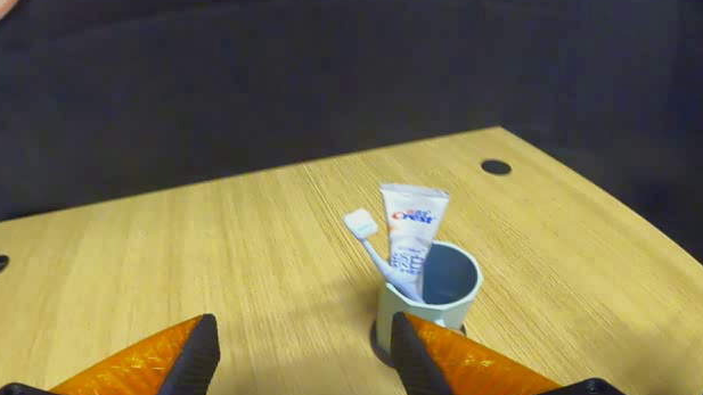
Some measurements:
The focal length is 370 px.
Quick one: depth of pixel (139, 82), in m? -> 0.368
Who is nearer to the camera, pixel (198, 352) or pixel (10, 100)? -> pixel (198, 352)
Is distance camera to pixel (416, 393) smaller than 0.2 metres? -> yes
